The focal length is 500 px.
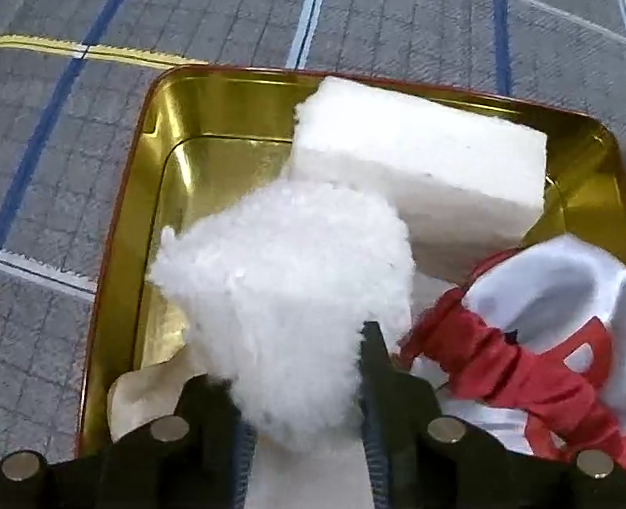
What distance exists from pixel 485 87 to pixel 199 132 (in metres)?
0.139

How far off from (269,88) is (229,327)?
0.095 meters

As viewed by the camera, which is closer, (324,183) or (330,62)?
(324,183)

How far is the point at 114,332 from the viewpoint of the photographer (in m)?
0.135

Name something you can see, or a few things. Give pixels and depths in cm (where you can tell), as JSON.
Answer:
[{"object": "white foam block", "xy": [424, 163], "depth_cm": 12.4}, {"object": "cream cloth", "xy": [144, 392]}, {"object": "white fluffy wad", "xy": [288, 275], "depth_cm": 10.7}, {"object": "gold tin tray", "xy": [152, 163], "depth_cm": 15.7}]

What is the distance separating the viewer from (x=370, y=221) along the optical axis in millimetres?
124

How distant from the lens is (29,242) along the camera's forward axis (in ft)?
0.580

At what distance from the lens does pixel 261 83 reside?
6.21 inches

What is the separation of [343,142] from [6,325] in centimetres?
14.6

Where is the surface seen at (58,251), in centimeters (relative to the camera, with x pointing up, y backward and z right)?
(-0.1, -17.7, -10.1)

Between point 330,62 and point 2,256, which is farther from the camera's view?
point 330,62

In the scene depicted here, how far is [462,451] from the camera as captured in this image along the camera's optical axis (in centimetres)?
7.3

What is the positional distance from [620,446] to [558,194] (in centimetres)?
11.9

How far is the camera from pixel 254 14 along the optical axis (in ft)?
0.726

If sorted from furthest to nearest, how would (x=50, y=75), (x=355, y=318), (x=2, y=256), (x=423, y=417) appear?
1. (x=50, y=75)
2. (x=2, y=256)
3. (x=355, y=318)
4. (x=423, y=417)

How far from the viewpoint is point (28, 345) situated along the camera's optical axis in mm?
164

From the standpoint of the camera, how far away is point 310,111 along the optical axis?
0.129 meters

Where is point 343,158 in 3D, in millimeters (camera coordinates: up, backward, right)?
(25, -125, 8)
